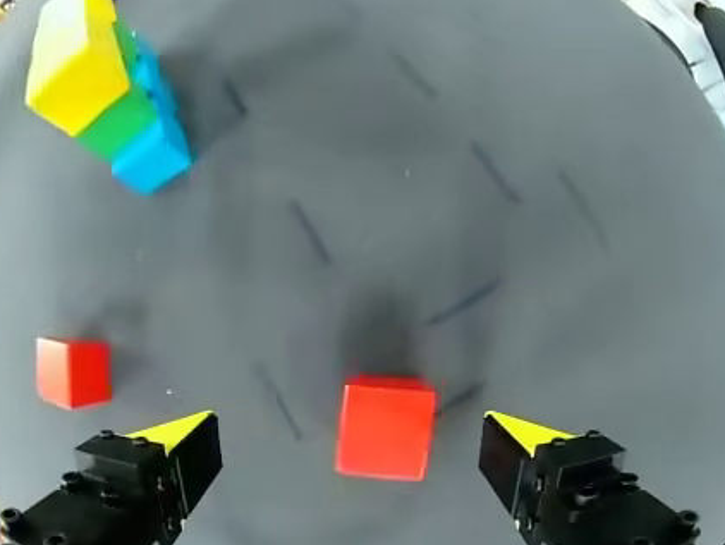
Can you tell how far the spot at [332, 59] is from the camera, in m? Format: JSON
Answer: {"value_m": 0.167}
What distance separates the spot at [145, 122] from the camera, in m? Format: JSON
Answer: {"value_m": 0.128}
What is the distance between the camera and the spot at [222, 238], in m? Format: JSON
Answer: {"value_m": 0.154}
How far into the scene is the spot at [497, 298], counting from the camera, in m? Format: JSON
Answer: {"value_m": 0.142}
